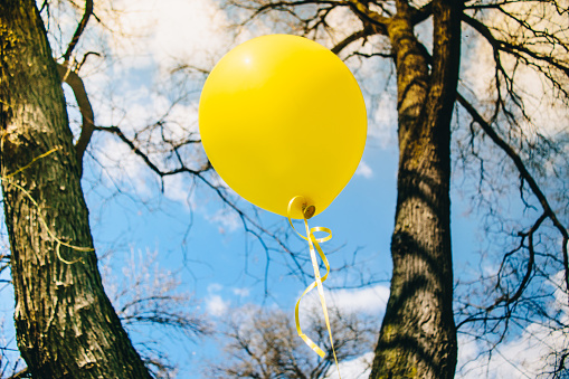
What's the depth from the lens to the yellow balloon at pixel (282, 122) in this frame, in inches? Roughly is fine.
Around 32 in.
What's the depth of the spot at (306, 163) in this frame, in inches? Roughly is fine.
Around 33 in.
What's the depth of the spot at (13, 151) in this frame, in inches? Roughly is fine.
Around 40 in.
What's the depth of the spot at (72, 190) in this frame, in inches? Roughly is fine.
Around 40 in.
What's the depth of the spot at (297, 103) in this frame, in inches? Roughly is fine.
Around 32 in.
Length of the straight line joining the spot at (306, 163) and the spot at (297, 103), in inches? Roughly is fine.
It's about 4 in.
